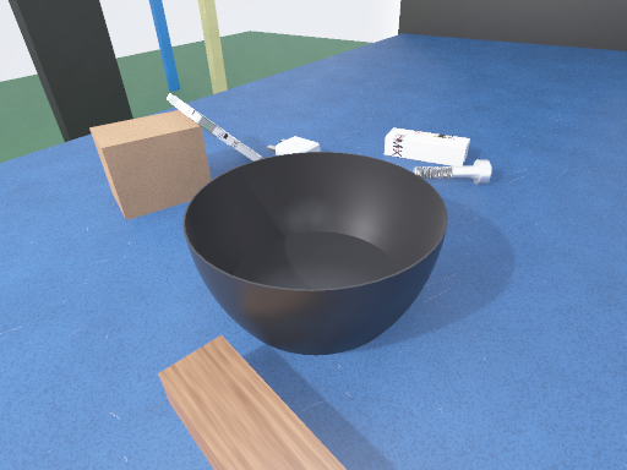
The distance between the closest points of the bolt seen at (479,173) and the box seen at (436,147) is 0.021 meters.
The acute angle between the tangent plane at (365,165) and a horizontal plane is 87°.
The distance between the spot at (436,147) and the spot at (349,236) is 0.170 meters.
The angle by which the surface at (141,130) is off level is 0°.
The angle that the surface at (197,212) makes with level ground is 86°.
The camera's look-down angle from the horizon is 35°.
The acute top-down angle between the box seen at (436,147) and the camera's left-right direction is 27°.
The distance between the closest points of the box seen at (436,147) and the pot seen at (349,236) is 0.153 meters.
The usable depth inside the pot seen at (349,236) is 0.059 meters.
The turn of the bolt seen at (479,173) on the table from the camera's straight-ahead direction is 88°.
